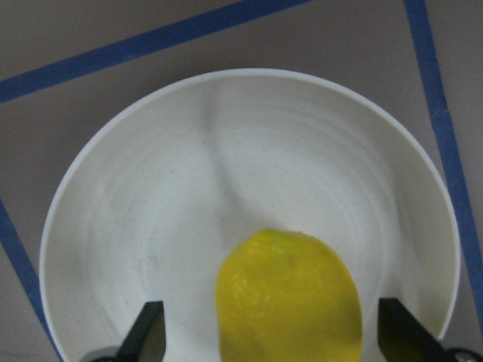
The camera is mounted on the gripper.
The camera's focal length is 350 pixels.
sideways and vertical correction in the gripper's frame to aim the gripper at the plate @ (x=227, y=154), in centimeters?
It's 2.0 centimeters to the left and 6.9 centimeters up in the gripper's frame.
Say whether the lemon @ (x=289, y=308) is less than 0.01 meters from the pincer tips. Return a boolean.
false
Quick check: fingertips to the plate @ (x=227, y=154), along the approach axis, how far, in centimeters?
Looks like 2.2 centimeters.
